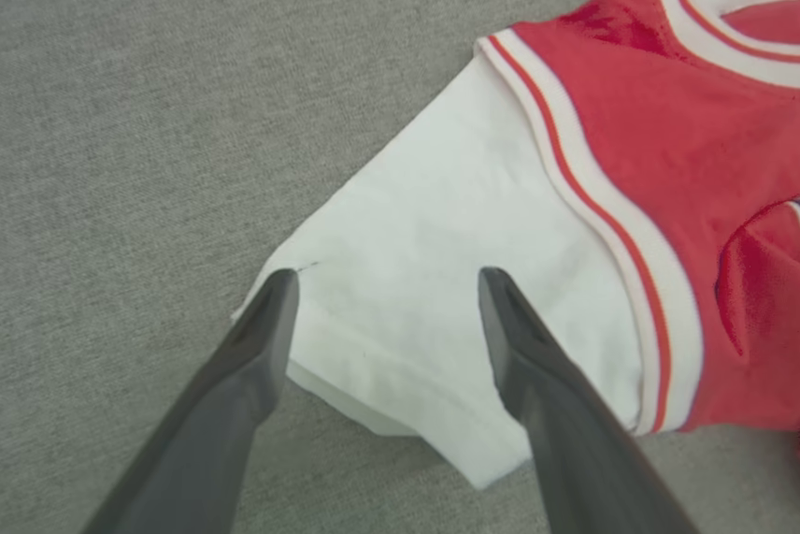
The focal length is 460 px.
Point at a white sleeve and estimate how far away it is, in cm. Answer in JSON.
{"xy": [447, 209], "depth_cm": 15.1}
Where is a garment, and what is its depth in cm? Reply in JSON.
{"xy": [741, 100], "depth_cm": 16.7}
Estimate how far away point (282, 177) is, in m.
0.150
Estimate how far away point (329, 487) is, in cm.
13.9
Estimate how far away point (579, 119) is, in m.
0.156
